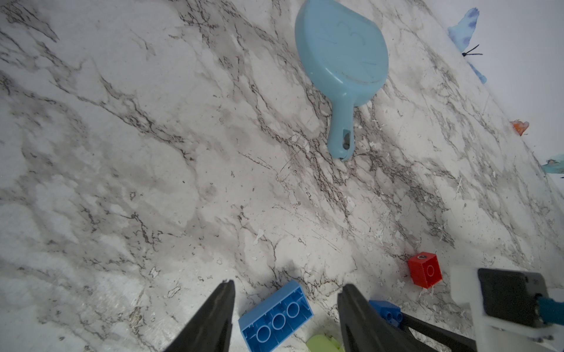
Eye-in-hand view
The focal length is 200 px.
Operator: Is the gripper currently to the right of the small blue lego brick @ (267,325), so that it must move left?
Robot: Yes.
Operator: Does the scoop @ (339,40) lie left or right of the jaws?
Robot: Right.
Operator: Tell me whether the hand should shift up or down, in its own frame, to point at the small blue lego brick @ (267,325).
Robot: Down.
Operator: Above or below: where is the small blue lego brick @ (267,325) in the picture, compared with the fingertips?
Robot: Below.
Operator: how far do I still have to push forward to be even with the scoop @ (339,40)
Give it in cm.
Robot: 23.2 cm.
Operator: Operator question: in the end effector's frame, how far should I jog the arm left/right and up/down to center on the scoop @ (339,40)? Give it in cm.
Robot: Right 6.9 cm, up 12.1 cm.
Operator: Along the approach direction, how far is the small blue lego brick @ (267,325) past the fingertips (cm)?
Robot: 4.4 cm.
